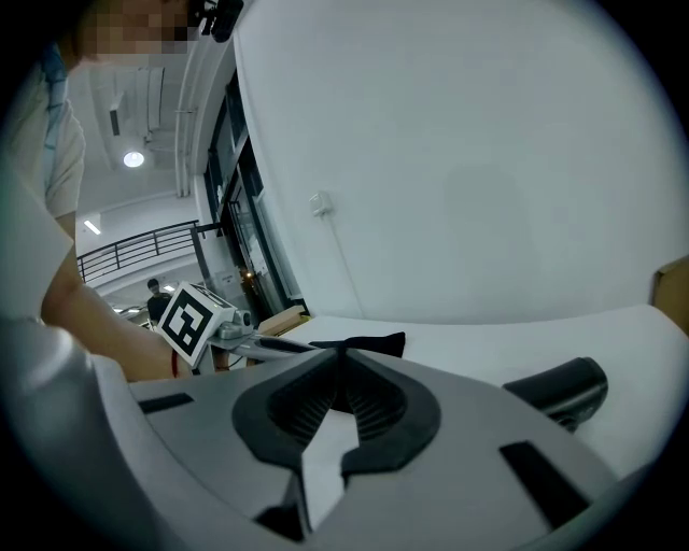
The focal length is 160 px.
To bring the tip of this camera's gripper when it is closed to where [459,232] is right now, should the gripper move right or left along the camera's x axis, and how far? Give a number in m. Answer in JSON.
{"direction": "right", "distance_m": 0.318}

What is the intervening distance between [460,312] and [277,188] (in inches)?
39.70

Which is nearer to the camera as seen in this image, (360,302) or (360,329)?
(360,329)

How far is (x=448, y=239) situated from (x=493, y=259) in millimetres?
134

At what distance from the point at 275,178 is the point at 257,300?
2.516 meters

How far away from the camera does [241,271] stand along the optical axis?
2948 mm

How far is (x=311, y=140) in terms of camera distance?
0.578 m

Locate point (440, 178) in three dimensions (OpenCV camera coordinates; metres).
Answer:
(0.260, -0.251, 0.360)

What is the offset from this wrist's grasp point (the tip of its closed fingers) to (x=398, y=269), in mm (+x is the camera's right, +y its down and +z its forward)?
(192, -61, 418)

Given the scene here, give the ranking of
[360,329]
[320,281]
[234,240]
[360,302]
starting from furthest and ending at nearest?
[234,240]
[320,281]
[360,302]
[360,329]

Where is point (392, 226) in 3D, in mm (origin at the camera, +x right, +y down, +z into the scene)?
(157, -145, 496)

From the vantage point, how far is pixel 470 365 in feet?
0.733

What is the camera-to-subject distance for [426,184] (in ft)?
1.277

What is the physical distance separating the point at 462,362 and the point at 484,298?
0.241 m

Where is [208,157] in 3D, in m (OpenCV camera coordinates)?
(-3.297, -2.803, 2.791)

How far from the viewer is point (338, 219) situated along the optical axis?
625 millimetres

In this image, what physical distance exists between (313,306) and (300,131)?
894 millimetres

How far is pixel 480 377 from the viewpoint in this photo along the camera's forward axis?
19.0 cm

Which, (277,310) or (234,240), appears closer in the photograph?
(277,310)

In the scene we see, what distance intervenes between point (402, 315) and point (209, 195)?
5.375 m

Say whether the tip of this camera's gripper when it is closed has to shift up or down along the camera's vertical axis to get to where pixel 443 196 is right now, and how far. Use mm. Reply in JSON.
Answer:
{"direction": "up", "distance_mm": 256}

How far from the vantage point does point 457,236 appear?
0.383 metres

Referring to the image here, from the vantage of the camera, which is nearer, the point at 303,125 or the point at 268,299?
the point at 303,125

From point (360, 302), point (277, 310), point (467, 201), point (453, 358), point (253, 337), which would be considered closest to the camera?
point (253, 337)

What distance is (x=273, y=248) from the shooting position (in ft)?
5.873

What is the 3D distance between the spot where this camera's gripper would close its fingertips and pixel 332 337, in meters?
0.493

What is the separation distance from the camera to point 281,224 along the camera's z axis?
0.854 m
